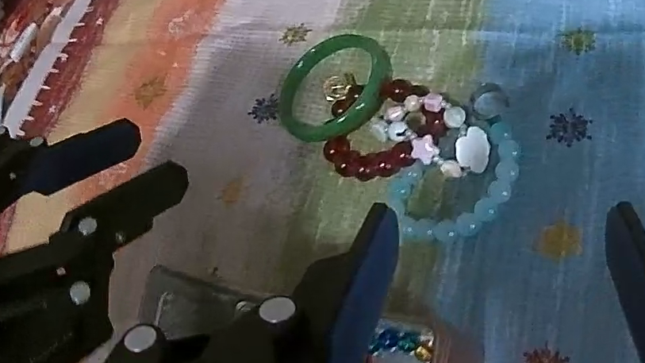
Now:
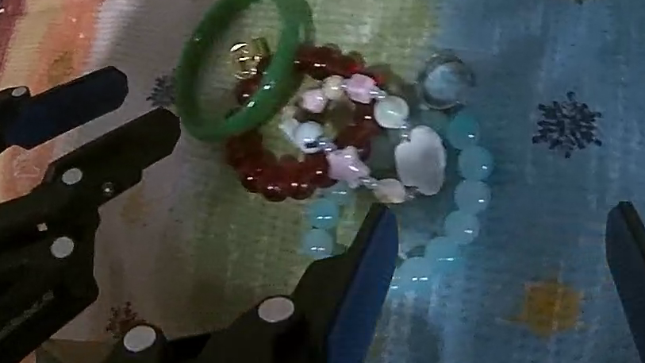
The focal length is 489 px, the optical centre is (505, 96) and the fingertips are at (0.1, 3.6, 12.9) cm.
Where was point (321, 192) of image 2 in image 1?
[402, 171]
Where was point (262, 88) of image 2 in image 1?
[354, 106]
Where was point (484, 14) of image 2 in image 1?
[514, 61]
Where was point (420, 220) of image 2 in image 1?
[470, 189]
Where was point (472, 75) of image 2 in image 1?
[506, 99]
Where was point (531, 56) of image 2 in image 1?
[545, 86]
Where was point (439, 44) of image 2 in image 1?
[483, 79]
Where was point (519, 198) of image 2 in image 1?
[538, 172]
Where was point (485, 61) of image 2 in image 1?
[515, 90]
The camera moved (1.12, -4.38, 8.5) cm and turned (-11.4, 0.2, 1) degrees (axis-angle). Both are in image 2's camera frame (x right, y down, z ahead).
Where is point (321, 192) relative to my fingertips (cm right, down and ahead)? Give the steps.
Match in image 1: (402, 171)
Lens distortion: large, but it mostly cancels out here
Without the rotation = (402, 171) rotated by (11.4, -0.2, -1) degrees = (402, 75)
Shift in y = 75 - 192 = -117 px
Pixels from centre = 75 - 96 = -21 px
Depth = (focal length × move down - pixels from centre × move ahead) / shift = (489 × (-4.38) - (-21) × 8.5) / (-117) = (-2141.82 - (-178.5)) / (-117) = -1963.32 / (-117) = 16.8 cm
Right of the camera ≈ -6.7 cm
Down from the camera ≈ 3.5 cm
Offset = (right, down, depth) - fingertips = (-6.7, 3.5, 16.8) - (0.1, 3.6, 12.9) = (-6.8, -0.1, 3.9) cm
Between the fingers? no
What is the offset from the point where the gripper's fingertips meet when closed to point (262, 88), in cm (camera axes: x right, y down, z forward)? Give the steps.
Match in image 1: (354, 106)
Lens distortion: too large to triangulate
Estimated depth ≈ 17.6 cm
Right of the camera ≈ -9.6 cm
Down from the camera ≈ -0.3 cm
Offset = (right, down, depth) - fingertips = (-9.6, -0.3, 17.6) - (0.1, 3.6, 12.9) = (-9.7, -3.9, 4.7) cm
Between the fingers? no
